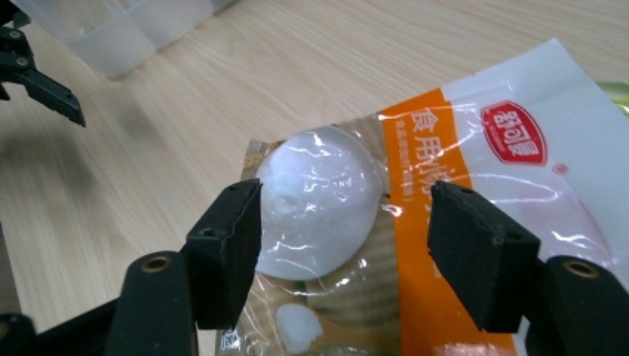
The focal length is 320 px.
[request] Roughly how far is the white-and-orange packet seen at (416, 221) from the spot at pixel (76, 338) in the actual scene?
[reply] 12.3 centimeters
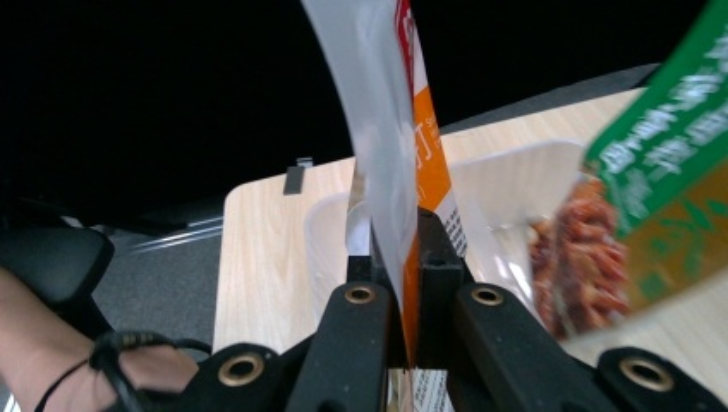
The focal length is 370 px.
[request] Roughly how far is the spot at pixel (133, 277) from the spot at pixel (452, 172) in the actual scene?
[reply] 123.0 centimeters
